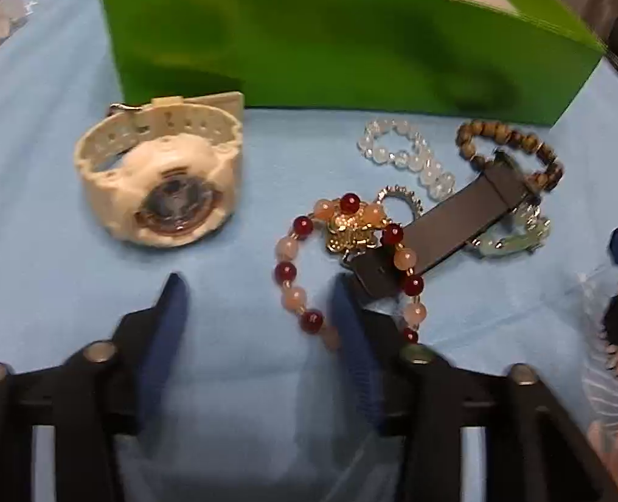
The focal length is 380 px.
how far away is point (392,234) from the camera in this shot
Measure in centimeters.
About 13.2 cm.

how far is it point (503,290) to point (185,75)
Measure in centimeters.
About 17.3 cm.

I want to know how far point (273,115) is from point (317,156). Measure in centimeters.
About 3.1 cm.

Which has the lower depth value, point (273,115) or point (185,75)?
Point (185,75).

